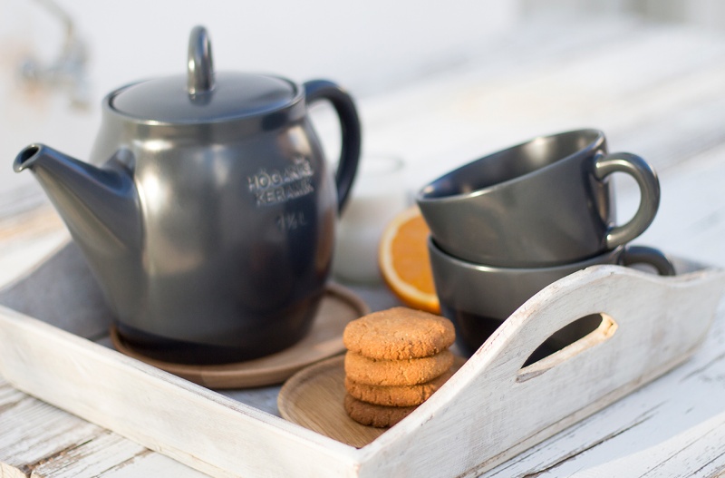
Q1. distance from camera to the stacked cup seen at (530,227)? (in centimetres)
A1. The depth is 78.8 cm.

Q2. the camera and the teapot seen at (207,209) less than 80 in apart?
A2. Yes.

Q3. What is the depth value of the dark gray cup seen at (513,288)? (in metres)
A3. Looks like 0.801 m.

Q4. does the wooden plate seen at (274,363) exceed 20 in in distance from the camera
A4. Yes.

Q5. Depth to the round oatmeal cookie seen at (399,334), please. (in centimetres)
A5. 76.5 cm, roughly.

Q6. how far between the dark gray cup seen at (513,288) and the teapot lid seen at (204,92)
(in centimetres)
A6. approx 21.5 cm

